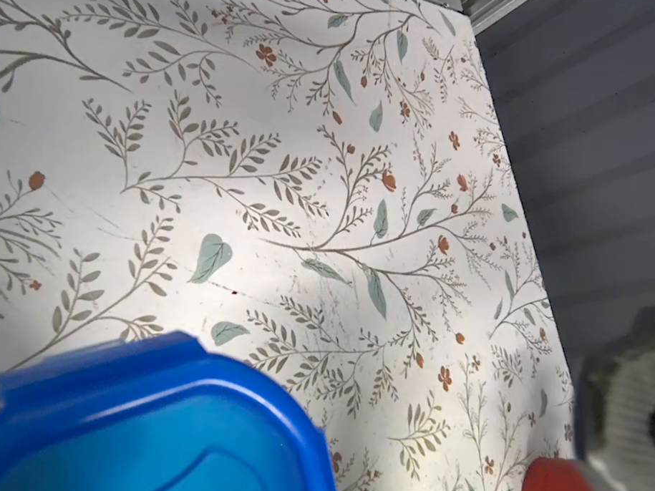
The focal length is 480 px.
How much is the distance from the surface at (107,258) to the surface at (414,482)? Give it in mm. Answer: 240 mm
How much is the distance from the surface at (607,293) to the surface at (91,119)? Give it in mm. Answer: 524 mm
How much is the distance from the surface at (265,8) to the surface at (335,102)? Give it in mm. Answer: 76 mm
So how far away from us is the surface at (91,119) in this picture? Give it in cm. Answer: 24 cm
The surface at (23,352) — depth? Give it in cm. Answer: 19 cm
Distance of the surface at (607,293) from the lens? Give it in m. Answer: 0.53 m
